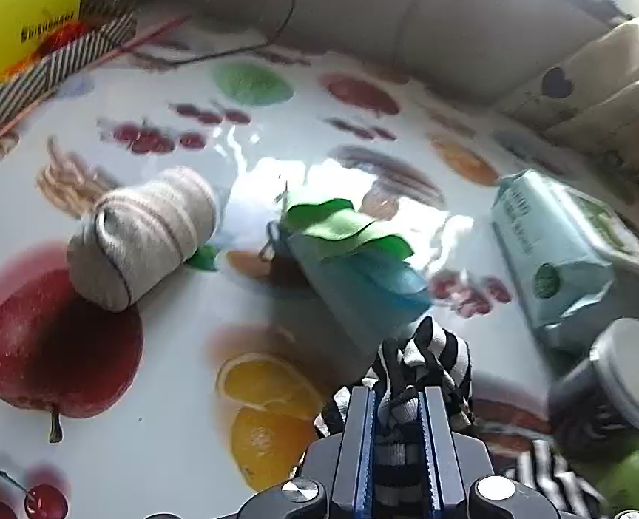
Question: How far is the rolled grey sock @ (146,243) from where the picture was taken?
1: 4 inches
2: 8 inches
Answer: 2

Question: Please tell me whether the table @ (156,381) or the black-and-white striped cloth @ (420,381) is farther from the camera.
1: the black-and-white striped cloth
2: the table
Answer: 2

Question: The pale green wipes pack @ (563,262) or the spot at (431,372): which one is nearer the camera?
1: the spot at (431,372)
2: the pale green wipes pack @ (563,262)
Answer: 1

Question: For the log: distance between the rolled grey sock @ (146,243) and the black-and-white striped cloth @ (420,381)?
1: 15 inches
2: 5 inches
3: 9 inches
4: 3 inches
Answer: 2

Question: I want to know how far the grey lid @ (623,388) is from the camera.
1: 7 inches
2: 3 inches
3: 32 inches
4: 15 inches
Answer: 1

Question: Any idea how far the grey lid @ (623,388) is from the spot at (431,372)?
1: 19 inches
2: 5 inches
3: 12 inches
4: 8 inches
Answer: 2

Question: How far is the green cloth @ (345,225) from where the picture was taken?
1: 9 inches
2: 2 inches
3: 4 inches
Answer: 1

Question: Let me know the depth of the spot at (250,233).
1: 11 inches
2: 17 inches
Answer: 1

